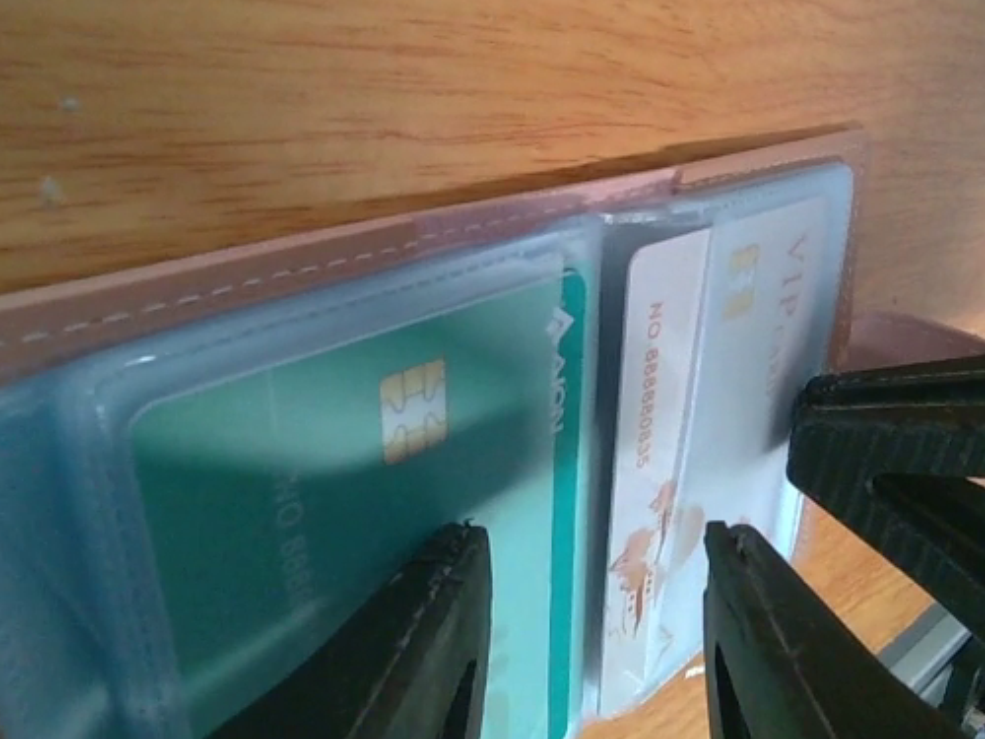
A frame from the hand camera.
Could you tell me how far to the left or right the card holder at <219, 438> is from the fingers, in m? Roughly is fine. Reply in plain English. The off-center distance of the card holder at <219, 438> from the gripper centerline is 0.03 metres to the left.
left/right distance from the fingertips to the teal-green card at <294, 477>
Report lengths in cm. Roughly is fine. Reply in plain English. Compared with the fingertips, the teal-green card at <294, 477> sits off to the side by 3 centimetres to the left.
